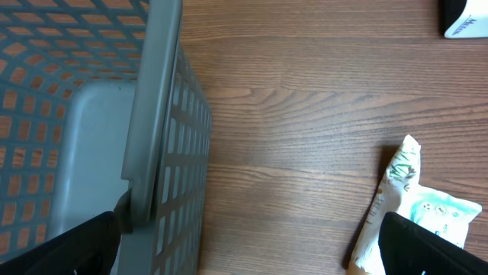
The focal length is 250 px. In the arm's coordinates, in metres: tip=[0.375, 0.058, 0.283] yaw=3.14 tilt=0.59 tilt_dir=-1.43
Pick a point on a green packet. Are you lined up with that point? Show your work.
Green packet: at (443, 213)
Spot straight below the gripper: (262, 184)
Error right in the image: about 0.235 m
Error up in the image: about -0.033 m
Image right, in the arm's axes = (cos(yaw), sin(yaw)) = (cos(3.14), sin(3.14)) = (-1.000, 0.002)
Image up, in the arm's axes = (-sin(yaw), cos(yaw)) = (-0.002, -1.000)
Move = error right * image right + error up * image up = 0.235 * (-1.000, 0.002) + (-0.033) * (-0.002, -1.000) = (-0.235, 0.033) m
Target = tip + move = (0.375, 0.058) + (-0.235, 0.033) = (0.140, 0.091) m
Distance to move = sqrt((-0.235)^2 + 0.033^2) = 0.237 m
Lined up (within 0.02 m)? 0.237 >= 0.02, so no
